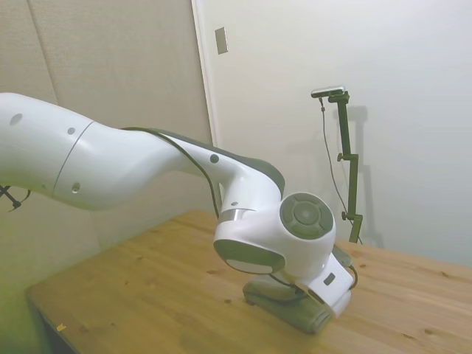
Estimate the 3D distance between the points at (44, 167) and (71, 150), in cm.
3.7
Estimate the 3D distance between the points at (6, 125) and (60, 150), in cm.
5.8
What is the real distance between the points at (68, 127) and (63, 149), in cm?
2.7
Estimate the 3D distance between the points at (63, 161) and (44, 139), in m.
0.029
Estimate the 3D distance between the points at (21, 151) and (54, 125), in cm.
4.4
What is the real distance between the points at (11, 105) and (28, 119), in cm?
2.5
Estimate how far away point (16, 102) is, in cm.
32.5
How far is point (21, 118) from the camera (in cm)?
31.6
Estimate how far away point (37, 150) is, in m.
0.317
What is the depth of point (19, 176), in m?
0.329
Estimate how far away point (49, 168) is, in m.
0.324
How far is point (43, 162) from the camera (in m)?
0.321
